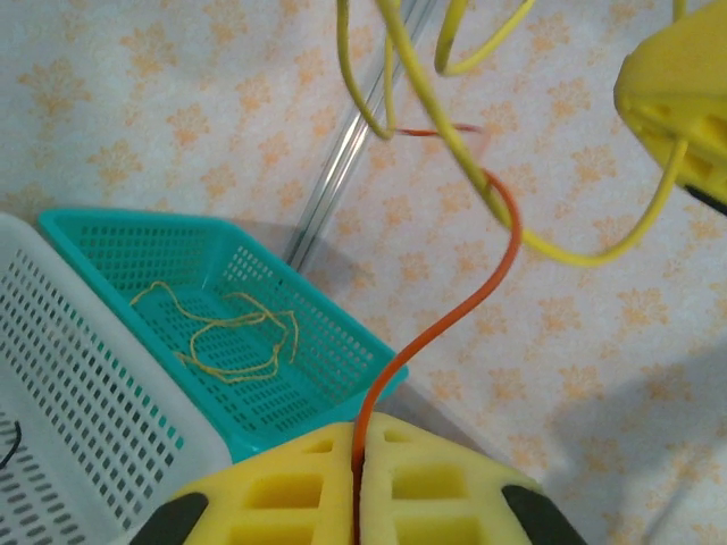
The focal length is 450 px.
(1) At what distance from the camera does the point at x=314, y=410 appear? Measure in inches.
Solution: 20.8 inches
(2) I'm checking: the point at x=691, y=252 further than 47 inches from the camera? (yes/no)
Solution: No
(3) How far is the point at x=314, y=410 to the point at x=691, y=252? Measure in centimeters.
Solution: 47.7 centimeters
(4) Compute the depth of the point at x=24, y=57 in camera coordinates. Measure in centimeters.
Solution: 37.6 centimeters
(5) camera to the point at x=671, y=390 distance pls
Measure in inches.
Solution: 20.7 inches
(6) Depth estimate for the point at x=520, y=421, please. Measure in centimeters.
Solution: 62.0 centimeters
